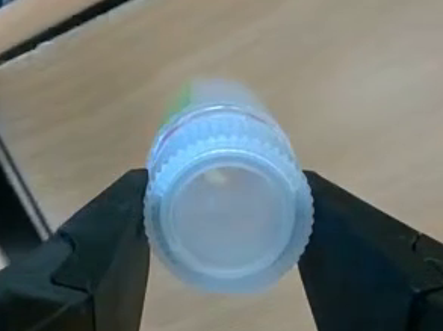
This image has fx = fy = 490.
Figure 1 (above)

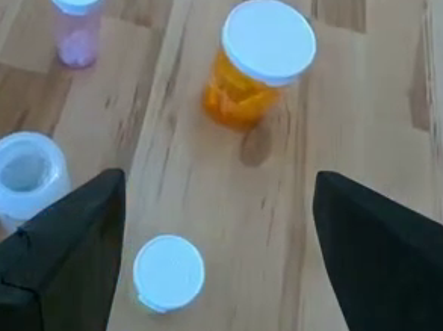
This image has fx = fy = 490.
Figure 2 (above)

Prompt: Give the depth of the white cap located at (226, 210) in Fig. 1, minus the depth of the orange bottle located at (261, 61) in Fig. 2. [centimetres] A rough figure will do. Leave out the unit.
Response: -13

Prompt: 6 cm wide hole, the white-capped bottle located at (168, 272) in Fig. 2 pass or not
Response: Yes

